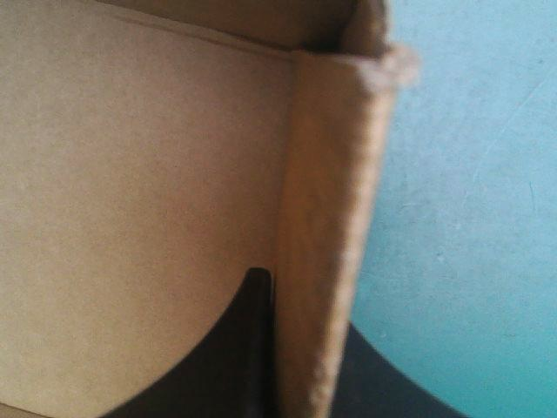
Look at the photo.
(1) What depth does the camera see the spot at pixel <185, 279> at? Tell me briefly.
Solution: Depth: 19.2 cm.
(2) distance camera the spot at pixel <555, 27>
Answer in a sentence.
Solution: It's 17.4 cm away.
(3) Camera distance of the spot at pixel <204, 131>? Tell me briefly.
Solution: Around 18.1 cm.
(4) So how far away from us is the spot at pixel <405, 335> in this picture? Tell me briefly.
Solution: Estimated at 19.6 cm.
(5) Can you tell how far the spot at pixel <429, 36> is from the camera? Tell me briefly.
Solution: 17.7 cm or so.
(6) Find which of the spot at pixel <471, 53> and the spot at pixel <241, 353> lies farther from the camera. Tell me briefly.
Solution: The spot at pixel <471, 53>, by depth.
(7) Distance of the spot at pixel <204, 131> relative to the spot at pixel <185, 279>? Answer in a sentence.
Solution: It comes to 6.6 cm.
